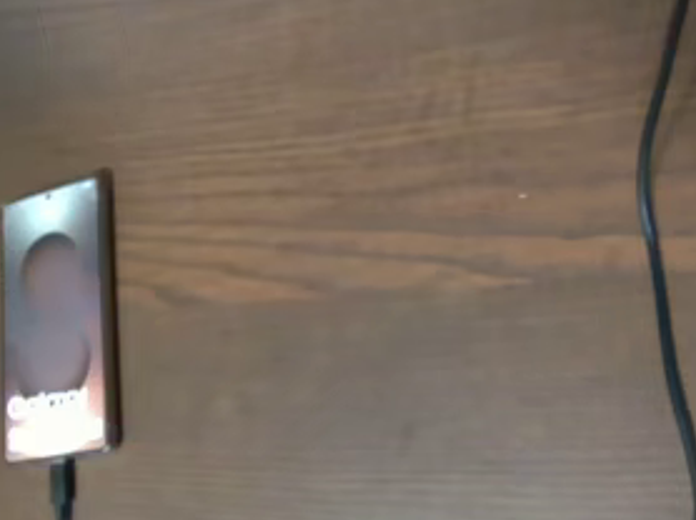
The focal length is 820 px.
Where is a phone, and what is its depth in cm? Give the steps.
Position in the image: (63, 416)
Edge pixels: (54, 187), (62, 455)
Apparent size = sqrt((62 - 54)^2 + (455 - 187)^2) = 268 px
Physical size ≈ 15.8 cm
Distance from the camera = focal length * physical size / apparent size = 820 * 15.8 / 268 = 48.3 cm
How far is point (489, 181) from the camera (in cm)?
39.8
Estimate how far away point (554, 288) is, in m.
0.378
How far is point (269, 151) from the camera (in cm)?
44.6
